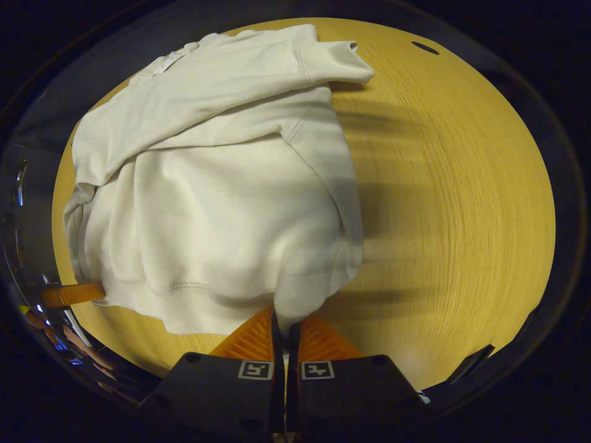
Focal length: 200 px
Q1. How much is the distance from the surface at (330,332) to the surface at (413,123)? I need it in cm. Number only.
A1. 20.1

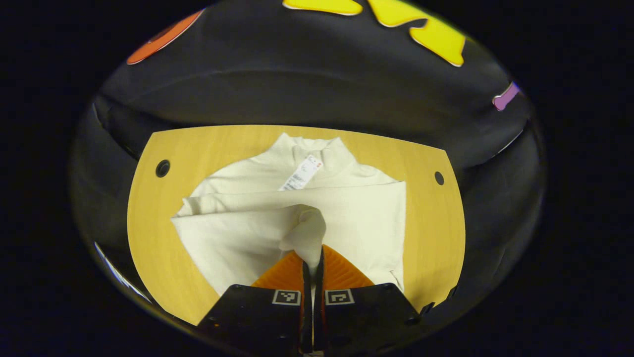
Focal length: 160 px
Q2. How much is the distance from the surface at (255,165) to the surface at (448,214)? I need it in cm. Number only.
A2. 55.5

